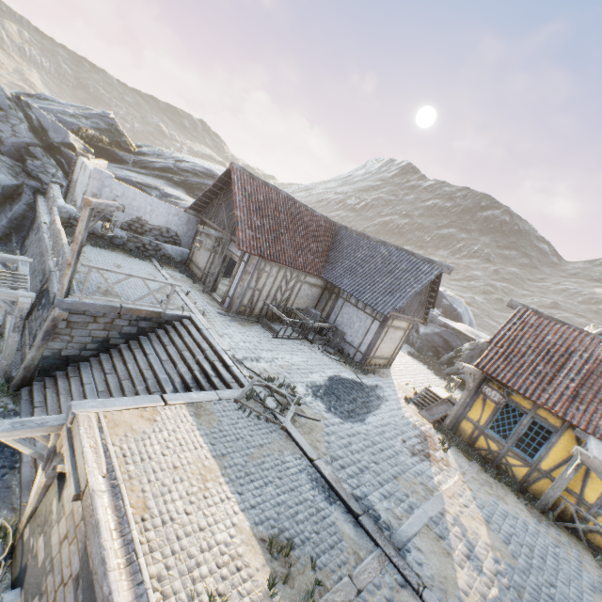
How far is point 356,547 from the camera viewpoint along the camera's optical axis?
216 inches

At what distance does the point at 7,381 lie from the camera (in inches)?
351

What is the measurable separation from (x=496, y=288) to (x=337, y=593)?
7935 centimetres

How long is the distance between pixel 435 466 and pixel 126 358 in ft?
34.0

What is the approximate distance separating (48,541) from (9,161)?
21.0 meters

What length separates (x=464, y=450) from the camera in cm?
1116

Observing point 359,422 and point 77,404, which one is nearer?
point 77,404

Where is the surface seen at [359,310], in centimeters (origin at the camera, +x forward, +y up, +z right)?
(1509, -50, 295)

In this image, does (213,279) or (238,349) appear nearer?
(238,349)

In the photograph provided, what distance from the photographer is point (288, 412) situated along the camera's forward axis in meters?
8.10

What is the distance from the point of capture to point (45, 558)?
506 cm

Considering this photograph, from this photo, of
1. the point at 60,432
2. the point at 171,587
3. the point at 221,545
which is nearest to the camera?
the point at 171,587

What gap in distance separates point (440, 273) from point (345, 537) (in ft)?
39.7

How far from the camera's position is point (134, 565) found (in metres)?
3.78

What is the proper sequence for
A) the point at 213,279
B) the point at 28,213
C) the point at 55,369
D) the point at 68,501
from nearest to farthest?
the point at 68,501, the point at 55,369, the point at 213,279, the point at 28,213

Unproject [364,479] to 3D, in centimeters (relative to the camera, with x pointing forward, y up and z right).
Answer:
(727, -431, 153)

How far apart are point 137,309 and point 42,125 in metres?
18.3

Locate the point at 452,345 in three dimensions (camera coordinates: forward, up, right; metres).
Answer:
(23.84, -3.54, 12.03)

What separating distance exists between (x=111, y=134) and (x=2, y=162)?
11612 mm

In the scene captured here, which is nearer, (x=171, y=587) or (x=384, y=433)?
(x=171, y=587)

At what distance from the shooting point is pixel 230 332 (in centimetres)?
1173

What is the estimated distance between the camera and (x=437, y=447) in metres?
10.5

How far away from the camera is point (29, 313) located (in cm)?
1068
